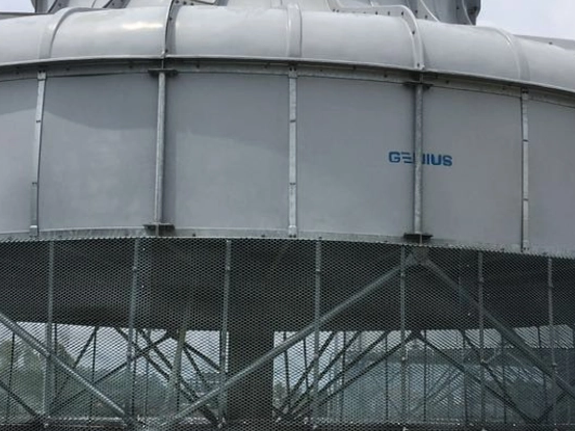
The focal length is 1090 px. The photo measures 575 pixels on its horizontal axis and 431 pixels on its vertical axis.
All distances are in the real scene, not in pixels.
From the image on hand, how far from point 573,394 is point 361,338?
2.61 metres

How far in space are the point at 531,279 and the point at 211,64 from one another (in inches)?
184

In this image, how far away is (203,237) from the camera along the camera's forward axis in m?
12.2

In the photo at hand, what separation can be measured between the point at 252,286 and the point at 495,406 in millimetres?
3107

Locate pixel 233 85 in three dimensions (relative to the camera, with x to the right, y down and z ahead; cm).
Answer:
(-62, -150, 1274)

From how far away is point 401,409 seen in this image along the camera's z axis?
1163 cm

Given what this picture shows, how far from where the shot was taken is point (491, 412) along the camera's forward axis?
40.0 ft

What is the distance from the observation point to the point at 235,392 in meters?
11.9

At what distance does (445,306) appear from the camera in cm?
1262

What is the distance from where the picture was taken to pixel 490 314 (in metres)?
12.5

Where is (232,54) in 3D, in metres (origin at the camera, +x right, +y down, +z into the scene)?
(-0.63, -1.86, 12.71)

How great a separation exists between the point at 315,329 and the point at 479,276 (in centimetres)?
211

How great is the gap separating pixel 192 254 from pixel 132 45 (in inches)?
104

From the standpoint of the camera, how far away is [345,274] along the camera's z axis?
12.2 metres

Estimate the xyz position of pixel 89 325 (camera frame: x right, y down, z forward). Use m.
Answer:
(-2.28, 1.27, 12.57)

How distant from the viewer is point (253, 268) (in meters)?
12.2

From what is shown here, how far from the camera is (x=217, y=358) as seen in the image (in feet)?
40.2

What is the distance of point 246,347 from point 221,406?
84 centimetres
